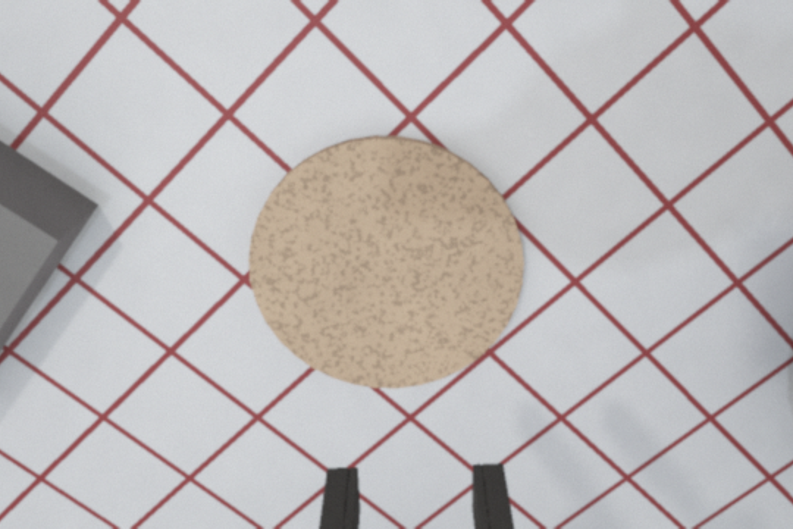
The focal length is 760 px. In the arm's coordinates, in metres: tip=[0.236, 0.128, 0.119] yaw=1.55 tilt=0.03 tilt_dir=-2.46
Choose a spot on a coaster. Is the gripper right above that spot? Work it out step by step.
Coaster: pixel (386, 262)
Where the gripper would land: (418, 232)
Offset right in the picture ≈ -0.010 m
Offset up in the picture ≈ -0.010 m
Picture right, in the arm's axes = (cos(yaw), sin(yaw)) = (cos(1.55), sin(1.55)) = (0.021, 1.000)
Picture up, in the arm's axes = (-sin(yaw), cos(yaw)) = (-1.000, 0.021)
Move = offset right · picture right + offset up · picture up = -0.010 · (0.021, 1.000) + (-0.010) · (-1.000, 0.021) = (0.010, -0.010) m
Target = tip + move = (0.236, 0.128) + (0.010, -0.010) = (0.246, 0.118) m
Length of the move = √(0.010² + (-0.010)²) = 0.014 m
Lined up (within 0.02 m)? 0.014 < 0.02, so yes
